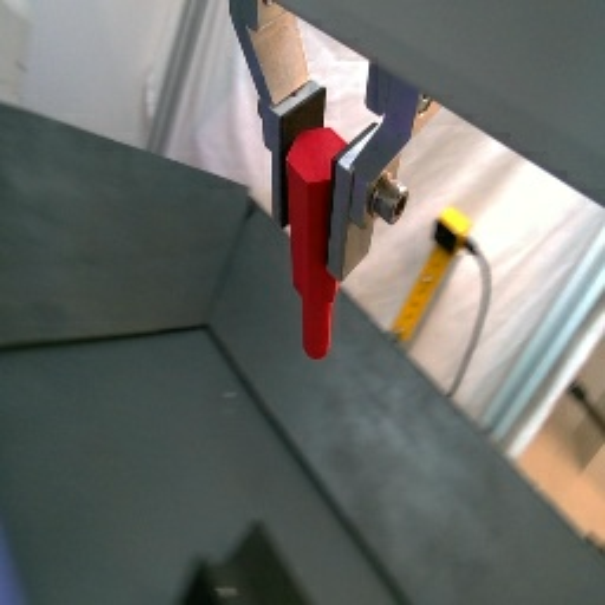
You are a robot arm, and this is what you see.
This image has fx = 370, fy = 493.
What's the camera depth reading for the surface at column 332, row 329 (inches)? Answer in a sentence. Relative to the camera, the surface at column 332, row 329 sits at a depth of 23.8 inches.
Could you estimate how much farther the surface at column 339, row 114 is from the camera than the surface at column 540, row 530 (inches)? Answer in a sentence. Along the viewing axis, the surface at column 339, row 114 lies beyond the surface at column 540, row 530 by 12.0 inches.
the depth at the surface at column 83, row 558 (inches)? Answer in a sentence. The surface at column 83, row 558 lies at roughly 12.0 inches from the camera.
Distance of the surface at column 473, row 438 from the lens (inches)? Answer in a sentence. The distance between the lens and the surface at column 473, row 438 is 20.1 inches.
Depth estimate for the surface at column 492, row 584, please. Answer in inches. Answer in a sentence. The depth of the surface at column 492, row 584 is 17.3 inches.
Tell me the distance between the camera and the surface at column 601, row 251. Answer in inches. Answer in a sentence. The surface at column 601, row 251 lies at roughly 20.5 inches from the camera.
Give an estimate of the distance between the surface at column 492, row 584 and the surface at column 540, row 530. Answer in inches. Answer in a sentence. The 3D distance between the surface at column 492, row 584 and the surface at column 540, row 530 comes to 3.2 inches.
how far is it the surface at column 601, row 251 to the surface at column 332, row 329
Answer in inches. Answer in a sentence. The surface at column 601, row 251 and the surface at column 332, row 329 are 15.5 inches apart.
